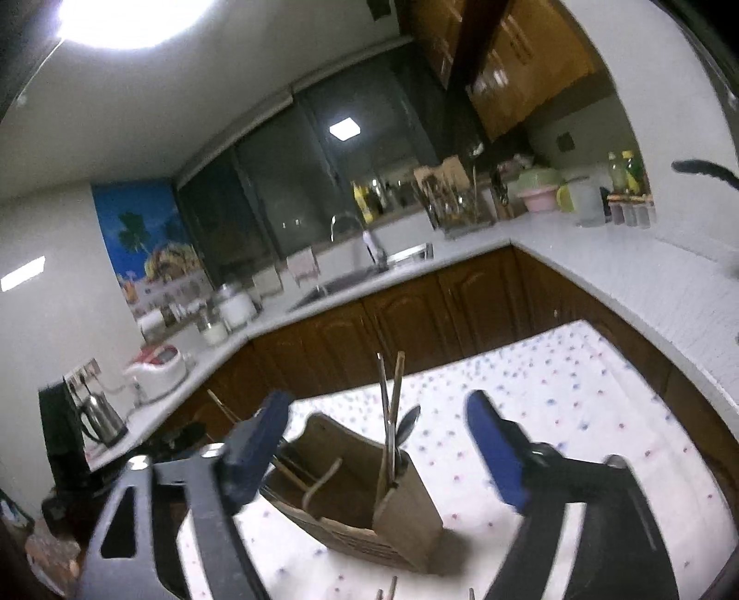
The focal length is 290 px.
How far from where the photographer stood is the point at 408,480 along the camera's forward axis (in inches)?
7.73

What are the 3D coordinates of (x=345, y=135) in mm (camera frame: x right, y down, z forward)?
(-207, -1233, 1645)

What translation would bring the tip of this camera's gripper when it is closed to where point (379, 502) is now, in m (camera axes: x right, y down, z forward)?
(0.002, 0.099, 0.047)

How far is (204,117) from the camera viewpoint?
133.1 centimetres

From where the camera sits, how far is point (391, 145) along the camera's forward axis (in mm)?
1617

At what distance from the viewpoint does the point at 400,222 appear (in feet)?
5.310

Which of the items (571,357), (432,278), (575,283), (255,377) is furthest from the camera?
(255,377)

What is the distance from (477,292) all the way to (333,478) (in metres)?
1.093

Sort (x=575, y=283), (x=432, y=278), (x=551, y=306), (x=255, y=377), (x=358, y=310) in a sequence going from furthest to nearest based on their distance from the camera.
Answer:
(x=255, y=377)
(x=358, y=310)
(x=432, y=278)
(x=551, y=306)
(x=575, y=283)

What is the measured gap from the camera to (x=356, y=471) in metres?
0.236

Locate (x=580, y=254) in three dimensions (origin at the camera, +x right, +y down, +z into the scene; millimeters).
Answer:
(535, -164, 589)

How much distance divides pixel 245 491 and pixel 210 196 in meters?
2.534

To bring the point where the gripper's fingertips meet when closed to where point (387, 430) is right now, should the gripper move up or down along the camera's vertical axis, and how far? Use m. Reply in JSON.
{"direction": "down", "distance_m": 0.042}

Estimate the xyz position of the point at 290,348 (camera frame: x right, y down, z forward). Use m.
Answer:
(-0.450, 0.165, 1.451)

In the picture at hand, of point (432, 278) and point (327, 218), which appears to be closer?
point (432, 278)

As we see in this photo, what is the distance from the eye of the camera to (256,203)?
75.38 inches

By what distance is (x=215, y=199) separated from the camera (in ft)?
6.381

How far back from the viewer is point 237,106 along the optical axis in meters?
1.421

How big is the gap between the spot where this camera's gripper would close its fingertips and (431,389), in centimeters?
38.4

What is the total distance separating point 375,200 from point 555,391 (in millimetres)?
1571

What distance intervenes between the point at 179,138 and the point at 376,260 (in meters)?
1.729

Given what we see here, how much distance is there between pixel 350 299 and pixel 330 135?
1247mm

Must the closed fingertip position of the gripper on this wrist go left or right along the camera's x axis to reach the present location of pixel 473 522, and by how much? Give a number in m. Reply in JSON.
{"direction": "right", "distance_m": 0.103}

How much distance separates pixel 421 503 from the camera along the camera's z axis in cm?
20.7

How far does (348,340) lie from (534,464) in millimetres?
1316

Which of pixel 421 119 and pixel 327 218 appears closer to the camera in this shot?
pixel 421 119

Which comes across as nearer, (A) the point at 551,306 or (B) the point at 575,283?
(B) the point at 575,283
